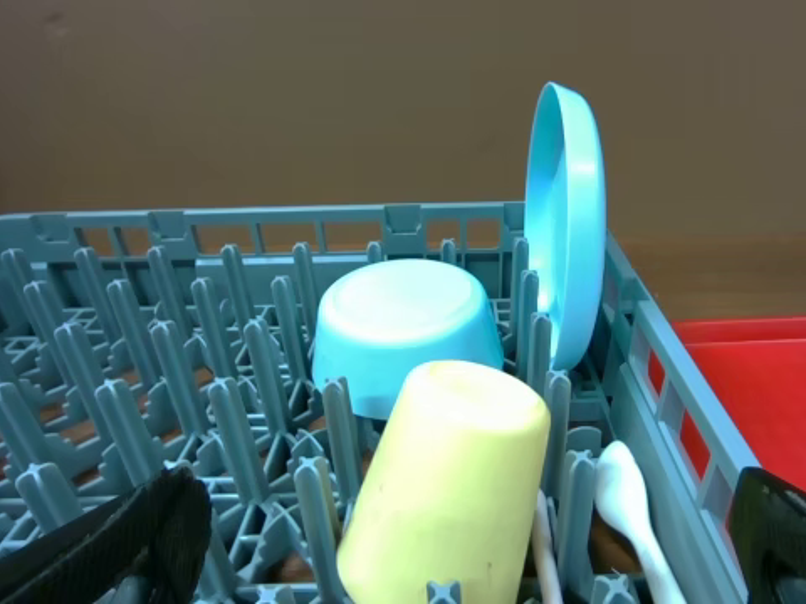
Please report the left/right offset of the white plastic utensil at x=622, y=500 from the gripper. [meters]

0.073 m to the right

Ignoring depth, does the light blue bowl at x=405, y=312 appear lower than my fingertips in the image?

nope

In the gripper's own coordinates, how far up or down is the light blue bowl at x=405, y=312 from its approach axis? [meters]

0.064 m down

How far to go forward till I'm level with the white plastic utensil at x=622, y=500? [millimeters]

122 mm

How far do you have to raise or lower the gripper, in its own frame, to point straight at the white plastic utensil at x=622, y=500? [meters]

0.127 m down

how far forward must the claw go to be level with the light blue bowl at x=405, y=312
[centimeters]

19.5 cm

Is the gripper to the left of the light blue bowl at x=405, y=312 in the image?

nope

